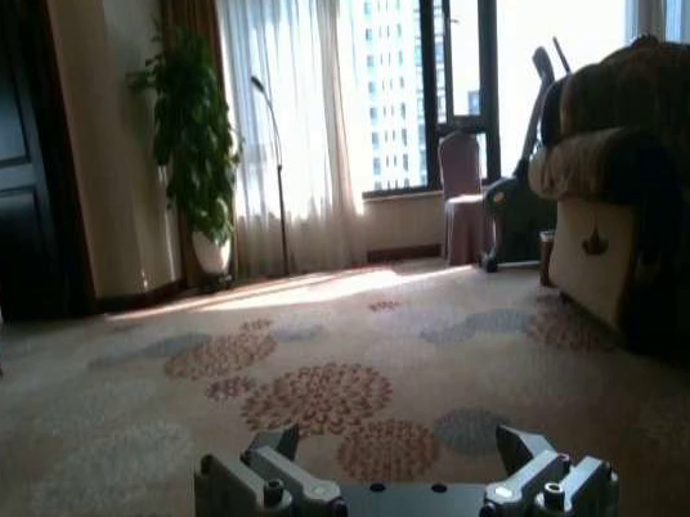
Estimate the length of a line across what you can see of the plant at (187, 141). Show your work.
Physical size ≈ 62.7 cm
Opposite edges: (154, 153), (229, 127)
Size in pixels = sqrt((229 - 154)^2 + (153 - 127)^2) = 79 px
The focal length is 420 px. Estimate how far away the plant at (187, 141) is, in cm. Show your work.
Depth = focal length * physical size / size in pixels = 420 * 62.7 / 79 = 333.3 cm
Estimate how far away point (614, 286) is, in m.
1.695
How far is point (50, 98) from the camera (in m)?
3.173
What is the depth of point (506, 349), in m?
1.831
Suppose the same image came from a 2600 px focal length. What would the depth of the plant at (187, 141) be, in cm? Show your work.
Depth = focal length * physical size / size in pixels = 2600 * 62.7 / 79 = 2063.5 cm
